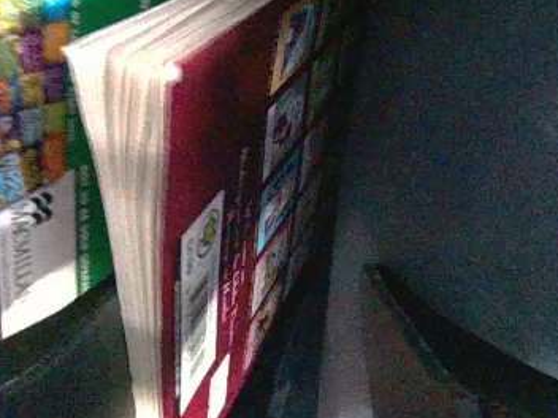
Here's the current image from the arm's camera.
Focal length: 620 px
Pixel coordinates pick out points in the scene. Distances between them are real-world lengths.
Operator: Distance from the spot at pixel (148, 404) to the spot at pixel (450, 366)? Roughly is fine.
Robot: approximately 3 inches
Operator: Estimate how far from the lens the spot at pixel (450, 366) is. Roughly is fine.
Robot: approximately 3 inches
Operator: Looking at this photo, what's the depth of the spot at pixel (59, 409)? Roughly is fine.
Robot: approximately 3 inches
